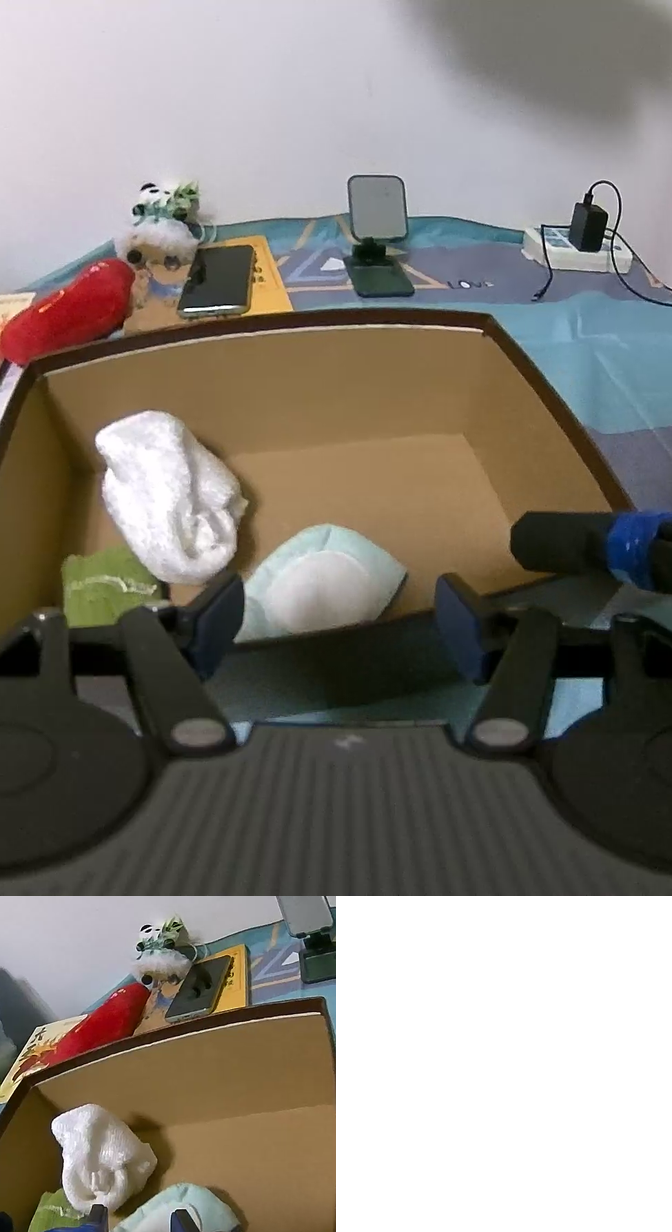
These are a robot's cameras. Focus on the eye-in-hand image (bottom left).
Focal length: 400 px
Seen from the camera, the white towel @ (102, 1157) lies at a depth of 339 millimeters.
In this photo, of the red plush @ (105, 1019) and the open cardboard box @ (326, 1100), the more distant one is the red plush.
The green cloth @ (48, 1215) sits 351 millimeters from the camera.
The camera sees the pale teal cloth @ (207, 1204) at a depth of 298 millimeters.
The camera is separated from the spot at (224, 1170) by 349 millimeters.
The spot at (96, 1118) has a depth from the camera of 360 millimeters.
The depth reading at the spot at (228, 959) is 652 millimeters.
